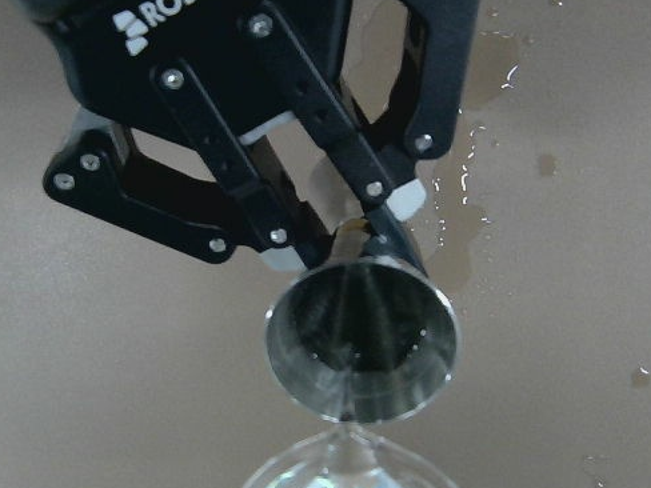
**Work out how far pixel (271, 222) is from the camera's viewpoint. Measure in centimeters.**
17.4 cm

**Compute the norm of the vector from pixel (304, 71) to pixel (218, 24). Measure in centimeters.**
2.3 cm

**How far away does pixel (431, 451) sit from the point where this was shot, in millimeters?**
410 mm

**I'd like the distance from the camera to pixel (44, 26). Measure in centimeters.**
13.8 cm

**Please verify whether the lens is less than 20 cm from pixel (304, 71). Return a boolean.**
true

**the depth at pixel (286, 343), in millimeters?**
154 mm

